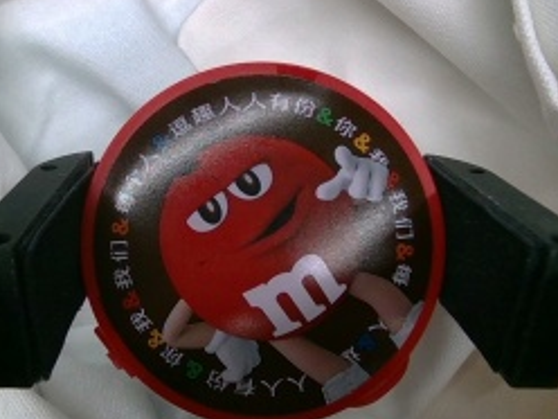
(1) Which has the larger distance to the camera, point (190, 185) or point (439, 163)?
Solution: Point (439, 163)
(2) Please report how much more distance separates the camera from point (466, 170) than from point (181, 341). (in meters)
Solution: 0.023 metres
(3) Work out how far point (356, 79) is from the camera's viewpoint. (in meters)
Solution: 0.167 metres
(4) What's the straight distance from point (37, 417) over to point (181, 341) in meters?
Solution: 0.063 metres
